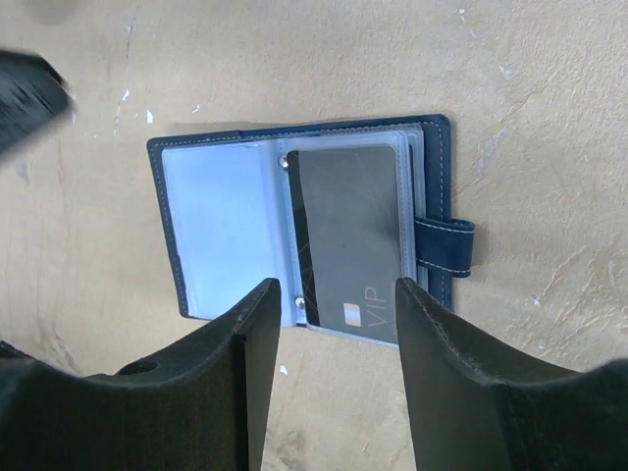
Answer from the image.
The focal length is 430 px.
### What's the biggest dimension of the grey credit card?
A: 5.4 centimetres
B: 8.5 centimetres
C: 3.4 centimetres
B: 8.5 centimetres

### The grey credit card at x=343, y=179 and the navy-blue bifold card holder at x=308, y=205: distance?
A: 2.2 centimetres
B: 3.9 centimetres
C: 6.9 centimetres
D: 12.0 centimetres
A: 2.2 centimetres

### camera to the grey credit card distance pls
A: 17.8 centimetres
B: 33.5 centimetres
A: 17.8 centimetres

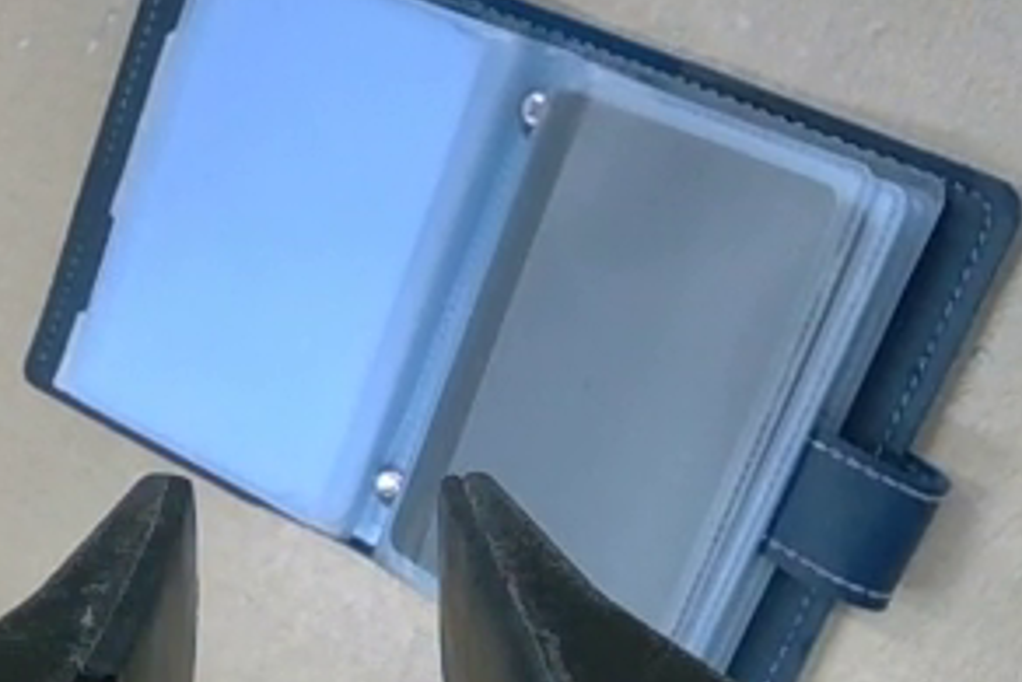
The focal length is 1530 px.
### What's the biggest dimension of the navy-blue bifold card holder?
A: 7.1 centimetres
B: 15.7 centimetres
C: 10.5 centimetres
D: 4.8 centimetres
B: 15.7 centimetres

### camera to the navy-blue bifold card holder distance pls
A: 38.0 centimetres
B: 56.2 centimetres
C: 25.7 centimetres
D: 83.1 centimetres
C: 25.7 centimetres

